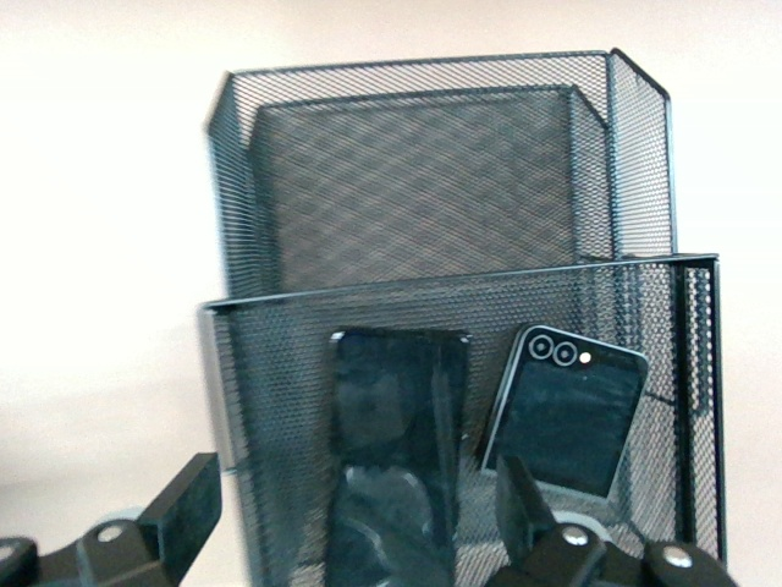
1. Along the gripper's forward direction, how far do the fingertips have left to the small squarish black phone at (570,410)?
~76 mm
2. Distance from the jaw tips to the long slim black phone at (397,428) along the approach axis?
~79 mm
3. How far sideways must you move the gripper to be aligned with the long slim black phone at (397,428)?
right by 13 mm
4. gripper to the small squarish black phone at (570,410): go left or go right?
right
